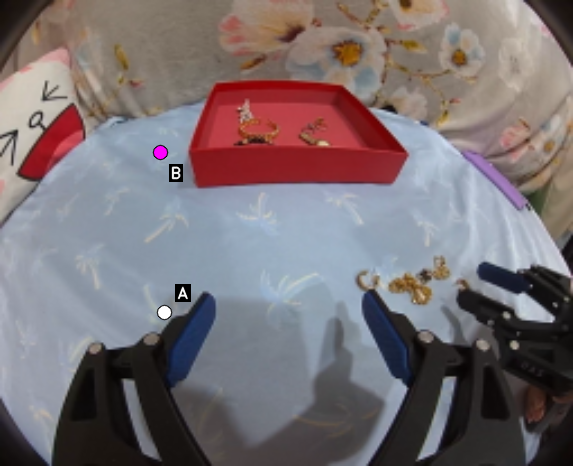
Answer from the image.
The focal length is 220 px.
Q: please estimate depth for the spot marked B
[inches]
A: 10.3 inches, roughly.
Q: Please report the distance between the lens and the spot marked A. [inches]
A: Approximately 4.9 inches.
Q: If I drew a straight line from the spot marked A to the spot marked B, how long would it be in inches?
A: approx 9.4 inches
